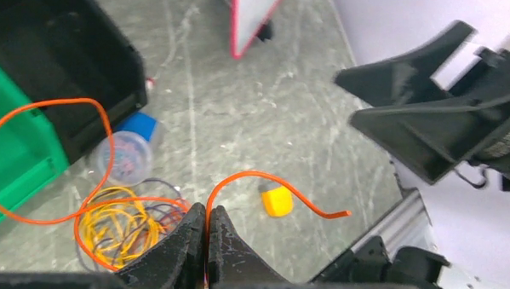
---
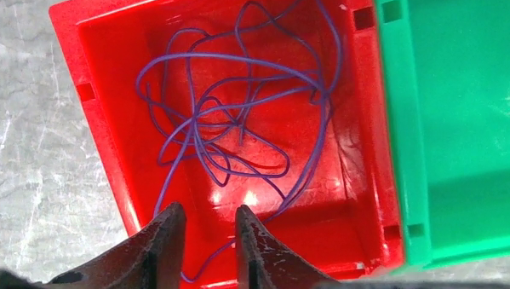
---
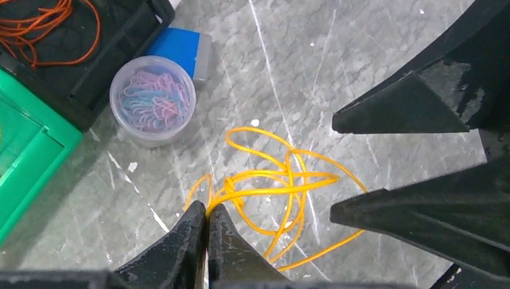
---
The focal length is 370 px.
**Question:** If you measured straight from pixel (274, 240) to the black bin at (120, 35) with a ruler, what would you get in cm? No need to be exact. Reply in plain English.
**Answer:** It comes to 21cm.

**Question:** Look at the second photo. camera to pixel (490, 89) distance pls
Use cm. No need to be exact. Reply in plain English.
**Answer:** Looks like 22cm.

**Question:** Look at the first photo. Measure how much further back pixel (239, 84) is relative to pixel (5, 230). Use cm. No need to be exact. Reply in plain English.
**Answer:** 23cm, approximately.

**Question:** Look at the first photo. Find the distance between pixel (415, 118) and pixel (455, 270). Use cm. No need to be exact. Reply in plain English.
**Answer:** About 36cm.

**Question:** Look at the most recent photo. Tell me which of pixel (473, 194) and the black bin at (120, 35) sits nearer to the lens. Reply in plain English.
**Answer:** Pixel (473, 194) is nearer.

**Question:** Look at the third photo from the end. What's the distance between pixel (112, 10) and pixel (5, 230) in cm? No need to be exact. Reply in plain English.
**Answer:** About 29cm, straight-line.

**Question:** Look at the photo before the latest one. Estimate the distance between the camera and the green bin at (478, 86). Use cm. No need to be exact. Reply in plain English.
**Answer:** Roughly 22cm from the viewpoint.

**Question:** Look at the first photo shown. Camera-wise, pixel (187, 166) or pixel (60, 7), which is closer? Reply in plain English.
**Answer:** I'd say pixel (60, 7).

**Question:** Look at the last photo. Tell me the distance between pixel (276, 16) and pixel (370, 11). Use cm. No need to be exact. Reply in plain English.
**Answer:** Estimated: 10cm.

